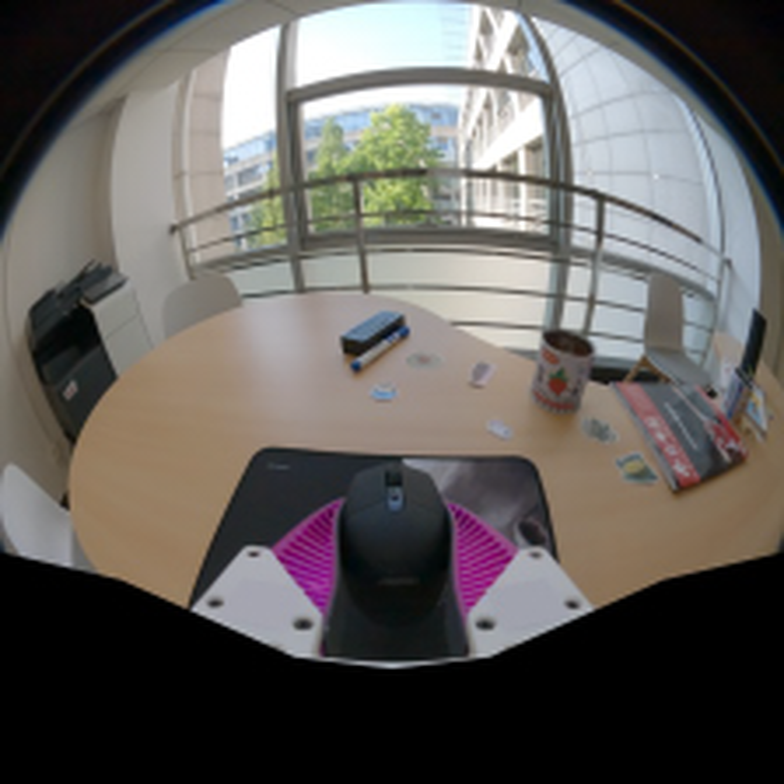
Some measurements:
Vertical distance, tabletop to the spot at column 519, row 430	0 millimeters
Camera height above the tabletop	233 millimeters
